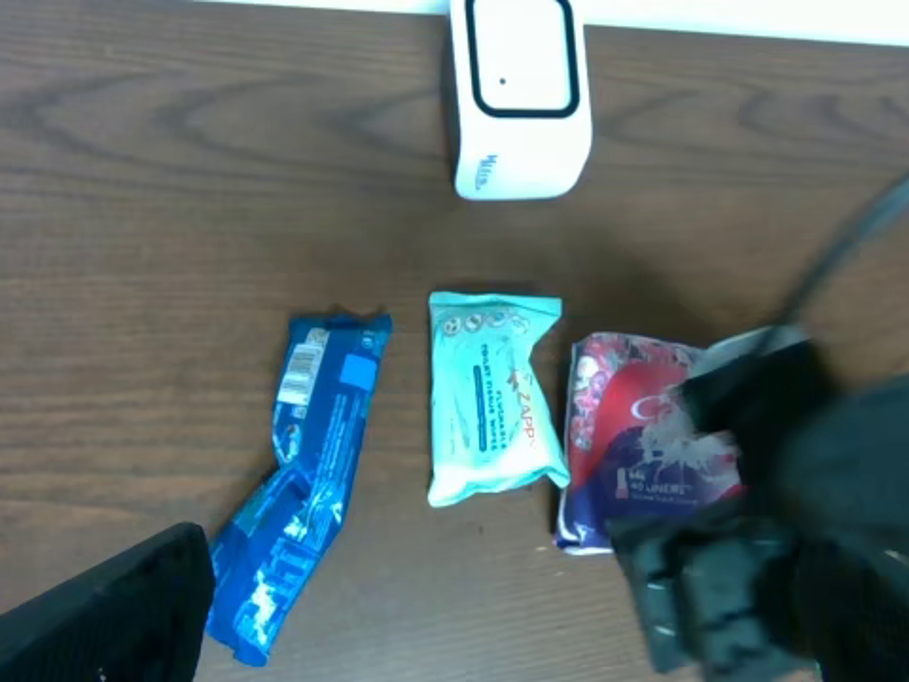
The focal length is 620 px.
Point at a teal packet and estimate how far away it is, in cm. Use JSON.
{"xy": [499, 448], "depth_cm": 34.2}
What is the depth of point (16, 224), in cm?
35.7
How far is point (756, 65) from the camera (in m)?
0.55
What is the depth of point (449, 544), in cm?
35.7
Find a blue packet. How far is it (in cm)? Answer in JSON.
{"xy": [271, 546], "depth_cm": 30.5}
